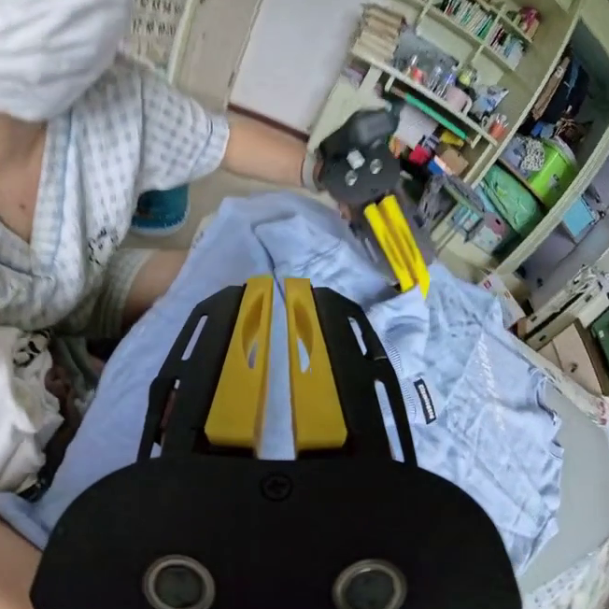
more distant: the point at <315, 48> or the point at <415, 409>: the point at <315, 48>
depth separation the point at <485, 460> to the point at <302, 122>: 2.55 meters
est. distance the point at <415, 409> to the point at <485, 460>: 0.18 meters
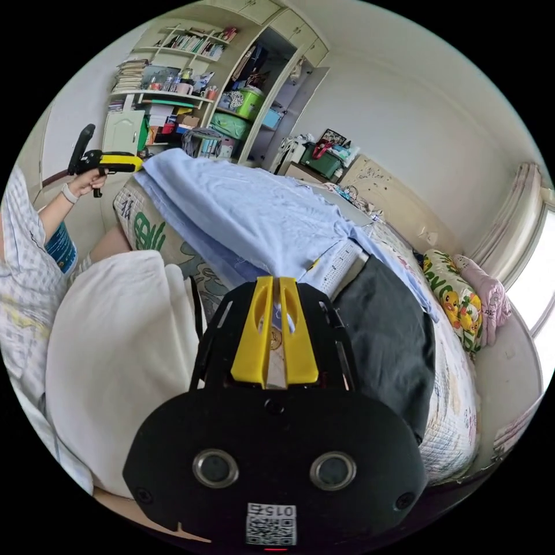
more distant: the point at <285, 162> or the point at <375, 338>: the point at <285, 162>
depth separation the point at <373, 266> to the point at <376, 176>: 1.78 meters
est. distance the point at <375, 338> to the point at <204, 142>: 3.19 meters
